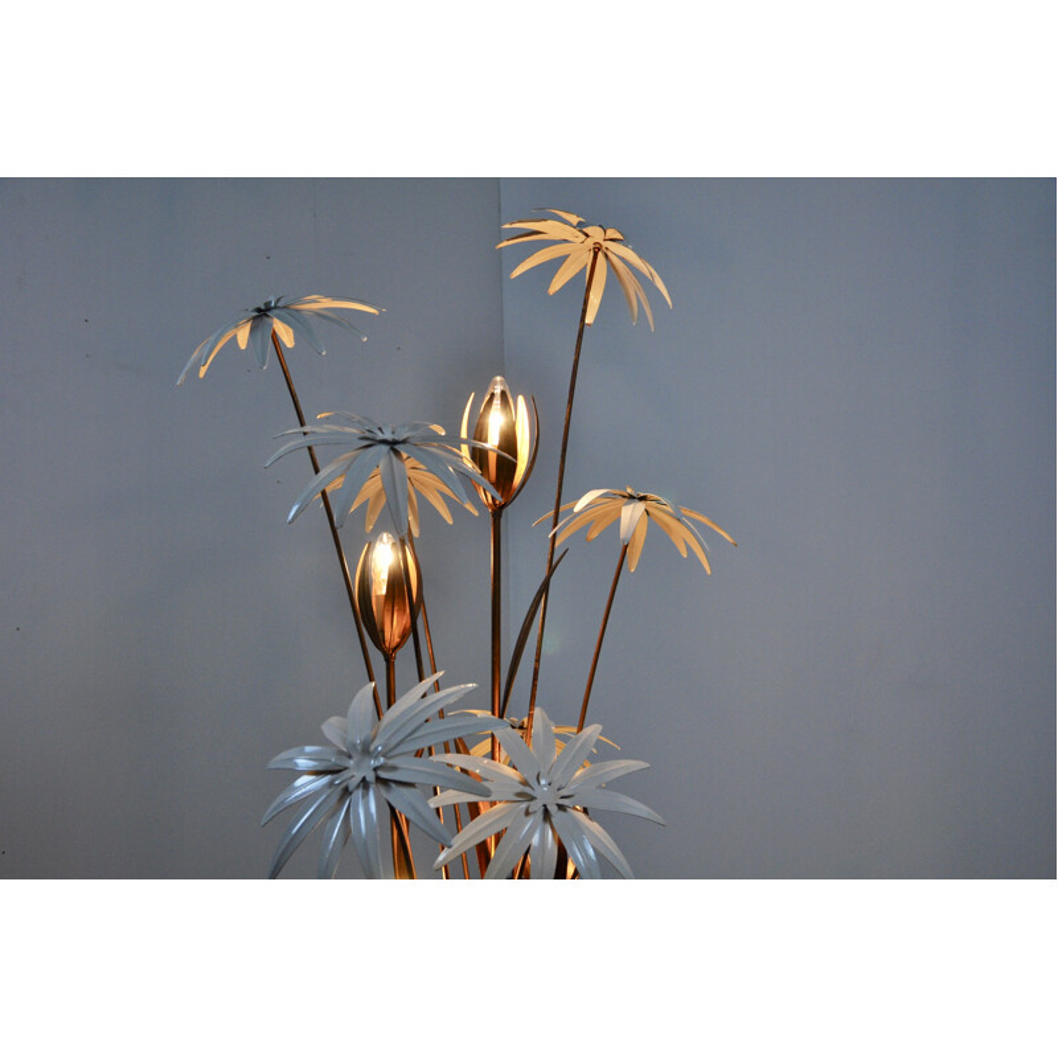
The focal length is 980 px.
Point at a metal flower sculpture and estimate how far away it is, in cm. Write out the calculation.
Pixel: (372, 775)
Edges: (269, 868), (472, 685)
Size in the image = sqrt((472 - 269)^2 + (868 - 685)^2) = 273 px
Real size: about 22.2 cm
Depth = focal length * real size / size in the image = 980 * 22.2 / 273 = 79.7 cm
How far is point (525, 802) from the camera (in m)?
0.821
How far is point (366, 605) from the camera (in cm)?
105.4
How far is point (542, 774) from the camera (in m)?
0.841
